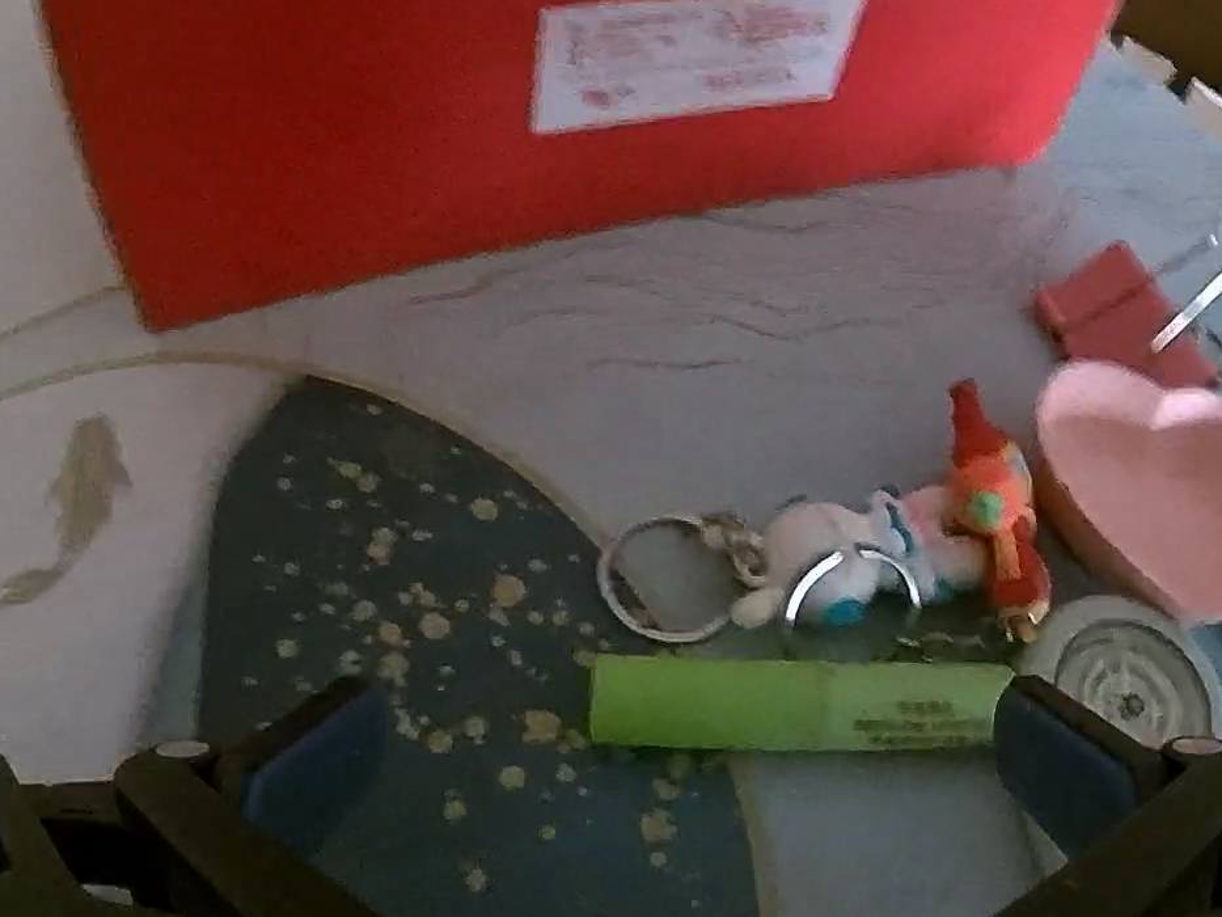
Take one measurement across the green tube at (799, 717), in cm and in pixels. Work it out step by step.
Real span: about 1.6 cm
Opposite edges: (799, 751), (801, 661)
Span in pixels = sqrt((801 - 799)^2 + (751 - 661)^2) = 90 px
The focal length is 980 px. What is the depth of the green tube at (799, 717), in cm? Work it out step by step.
Distance from the camera = focal length * real span / span in pixels = 980 * 1.6 / 90 = 17.4 cm
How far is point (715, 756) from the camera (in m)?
0.169
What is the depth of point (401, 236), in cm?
21.6
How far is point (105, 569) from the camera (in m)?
0.171
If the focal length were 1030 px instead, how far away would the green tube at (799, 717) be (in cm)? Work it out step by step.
Distance from the camera = focal length * real span / span in pixels = 1030 * 1.6 / 90 = 18.3 cm
